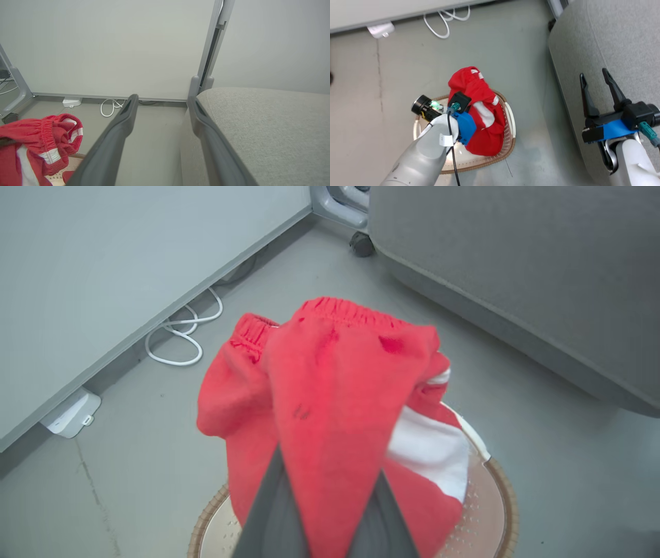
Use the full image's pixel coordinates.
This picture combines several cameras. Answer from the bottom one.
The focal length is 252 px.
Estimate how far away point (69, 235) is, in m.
0.329
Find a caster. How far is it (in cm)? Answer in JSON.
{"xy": [362, 244], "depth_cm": 59.5}
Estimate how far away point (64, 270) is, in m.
0.346
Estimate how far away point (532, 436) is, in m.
0.382
